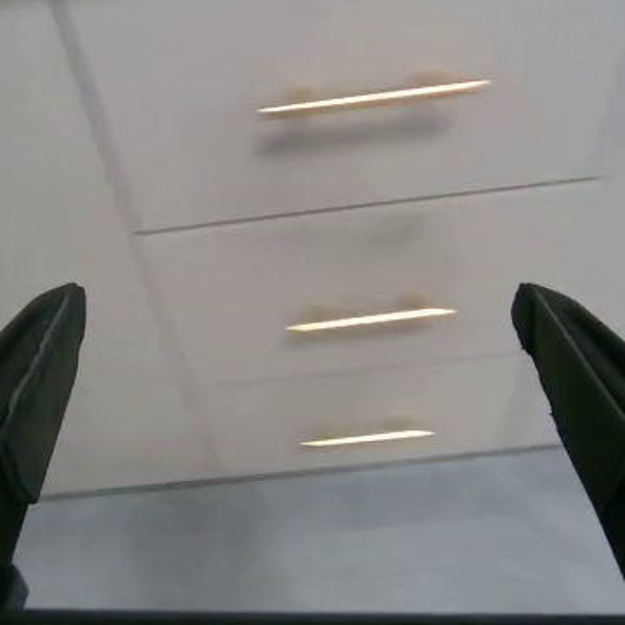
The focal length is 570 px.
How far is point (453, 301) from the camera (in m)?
0.557
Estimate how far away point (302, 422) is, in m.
0.702
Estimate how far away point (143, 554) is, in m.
0.860
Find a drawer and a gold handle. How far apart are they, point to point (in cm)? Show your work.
Drawer: at (197, 61), depth ≈ 38.4 cm
Gold handle: at (308, 105), depth ≈ 39.8 cm
Difference across the image ≈ 8.0 cm
Depth difference = 39.8 - 38.4 = 1.4 cm
Distance = sqrt(difference across the image^2 + depth difference^2) = sqrt(8.0^2 + 1.4^2) = 8.1 cm
